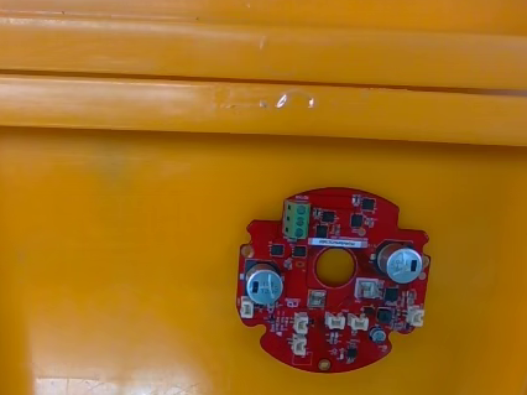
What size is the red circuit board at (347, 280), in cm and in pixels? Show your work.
Actual size ≈ 9.0 cm
Edge pixels: (239, 275), (426, 285)
Apparent size = √((426 - 239)² + (285 - 275)²) = 187 px
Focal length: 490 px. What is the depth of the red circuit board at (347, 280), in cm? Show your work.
Distance = focal length × actual size / apparent size = 490 × 9.0 / 187 = 23.6 cm
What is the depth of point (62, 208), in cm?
22.6
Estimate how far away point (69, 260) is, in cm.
23.6
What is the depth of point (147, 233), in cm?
23.1
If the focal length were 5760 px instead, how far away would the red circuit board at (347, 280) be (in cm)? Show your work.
Distance = focal length × actual size / apparent size = 5760 × 9.0 / 187 = 277.2 cm
